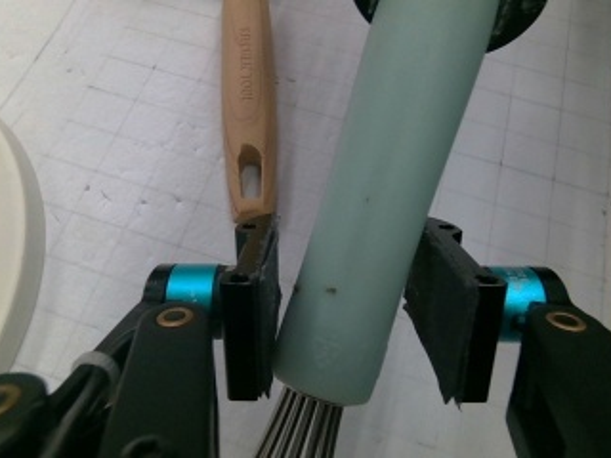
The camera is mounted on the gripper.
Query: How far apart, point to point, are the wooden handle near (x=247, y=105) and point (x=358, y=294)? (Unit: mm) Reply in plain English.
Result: Somewhere around 118 millimeters.
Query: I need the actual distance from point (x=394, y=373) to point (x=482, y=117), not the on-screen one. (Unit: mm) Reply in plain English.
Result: About 123 millimeters apart.
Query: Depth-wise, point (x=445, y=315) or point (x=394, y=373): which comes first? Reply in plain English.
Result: Point (x=445, y=315) sits closer.
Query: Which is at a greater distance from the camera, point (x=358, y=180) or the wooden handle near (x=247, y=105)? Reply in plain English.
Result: The wooden handle near (x=247, y=105) lies farther out.
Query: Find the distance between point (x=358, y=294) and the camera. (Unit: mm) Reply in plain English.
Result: Roughly 74 millimeters from the viewpoint.
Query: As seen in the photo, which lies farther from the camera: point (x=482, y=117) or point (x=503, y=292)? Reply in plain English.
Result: Point (x=482, y=117), I'd say.
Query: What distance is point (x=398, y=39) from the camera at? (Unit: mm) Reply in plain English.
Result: Roughly 75 millimeters.
